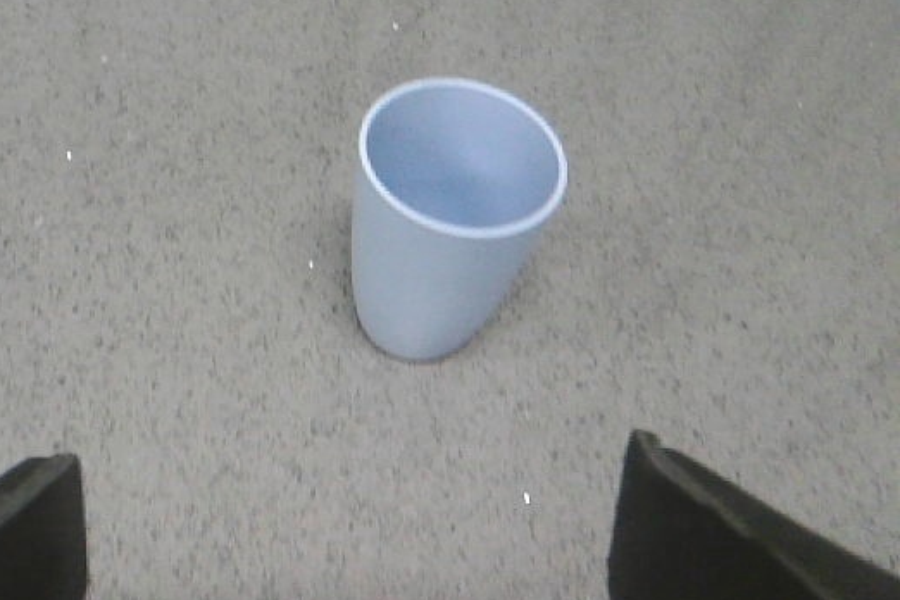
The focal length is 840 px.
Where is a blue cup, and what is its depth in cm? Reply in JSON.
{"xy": [461, 175], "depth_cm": 36.2}
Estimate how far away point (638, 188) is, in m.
0.462
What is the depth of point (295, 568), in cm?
32.2
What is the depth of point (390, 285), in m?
0.330
